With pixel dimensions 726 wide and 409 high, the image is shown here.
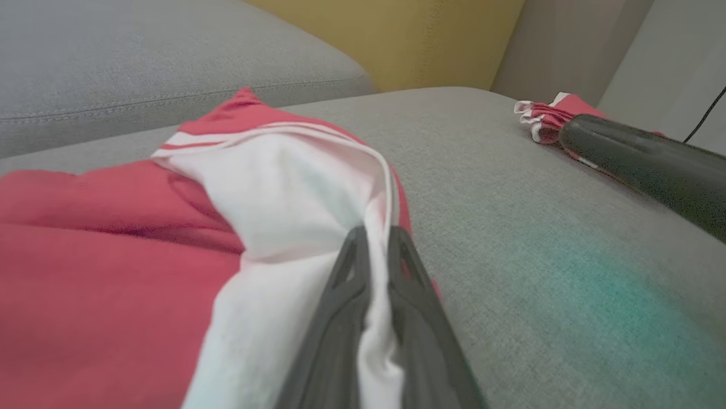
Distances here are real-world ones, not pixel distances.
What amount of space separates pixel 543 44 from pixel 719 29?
0.301m

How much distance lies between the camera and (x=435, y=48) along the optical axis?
61.8 cm

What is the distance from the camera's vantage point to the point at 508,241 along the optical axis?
0.210m

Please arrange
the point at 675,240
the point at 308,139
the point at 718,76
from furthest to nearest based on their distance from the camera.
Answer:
the point at 718,76, the point at 675,240, the point at 308,139

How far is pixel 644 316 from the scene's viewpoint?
0.609ft

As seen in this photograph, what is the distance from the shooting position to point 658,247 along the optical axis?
0.807 feet

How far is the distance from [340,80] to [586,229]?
453 mm

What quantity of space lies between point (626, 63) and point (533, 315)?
77.0 cm

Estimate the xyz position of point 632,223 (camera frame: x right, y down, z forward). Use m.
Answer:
(0.222, 0.016, 0.266)

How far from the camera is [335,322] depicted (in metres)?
0.070

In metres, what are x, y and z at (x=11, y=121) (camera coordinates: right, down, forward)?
(-0.338, -0.080, 0.324)

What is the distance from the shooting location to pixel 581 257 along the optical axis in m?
0.215

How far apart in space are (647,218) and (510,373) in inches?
9.49

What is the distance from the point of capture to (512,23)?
728 millimetres

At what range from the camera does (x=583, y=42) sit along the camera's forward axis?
650mm

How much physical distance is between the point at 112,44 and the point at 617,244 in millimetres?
590

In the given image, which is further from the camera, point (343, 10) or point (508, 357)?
point (343, 10)

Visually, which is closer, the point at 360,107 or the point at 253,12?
the point at 360,107

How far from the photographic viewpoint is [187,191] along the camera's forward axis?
0.490 ft

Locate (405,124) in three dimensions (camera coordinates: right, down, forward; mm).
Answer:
(44, -83, 353)

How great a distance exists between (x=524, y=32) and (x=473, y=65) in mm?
144

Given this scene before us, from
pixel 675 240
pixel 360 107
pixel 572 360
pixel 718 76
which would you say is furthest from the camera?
pixel 718 76

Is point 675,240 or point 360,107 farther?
point 360,107
